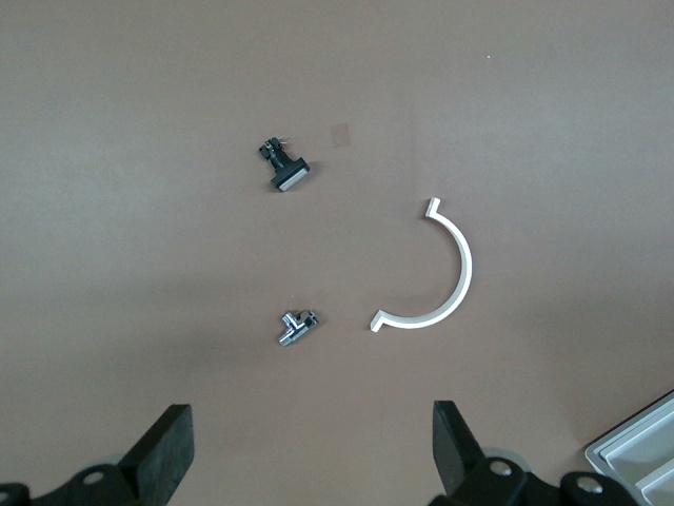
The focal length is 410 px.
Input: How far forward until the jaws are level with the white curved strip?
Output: 38.7 centimeters
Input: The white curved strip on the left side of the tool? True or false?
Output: False
